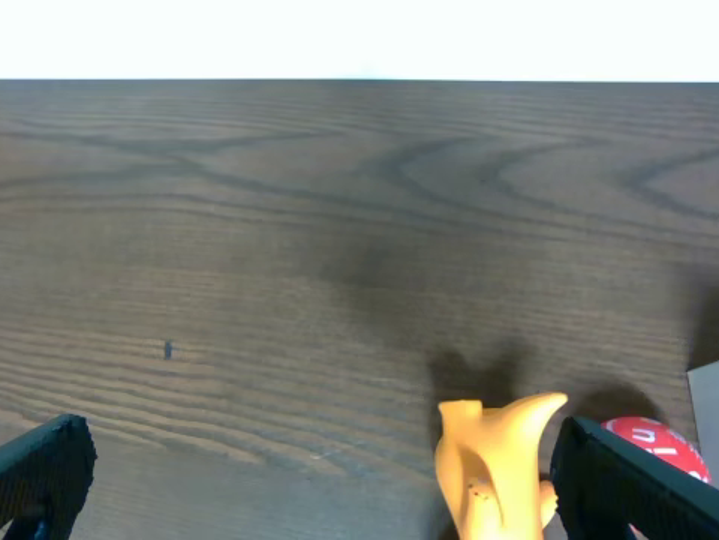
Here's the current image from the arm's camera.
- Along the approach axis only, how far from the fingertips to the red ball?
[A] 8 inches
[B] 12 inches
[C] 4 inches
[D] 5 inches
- D
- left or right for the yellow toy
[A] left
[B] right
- B
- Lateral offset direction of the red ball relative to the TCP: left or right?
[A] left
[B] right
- B
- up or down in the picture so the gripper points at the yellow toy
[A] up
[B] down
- B
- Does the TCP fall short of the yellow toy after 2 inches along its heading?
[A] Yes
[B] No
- A
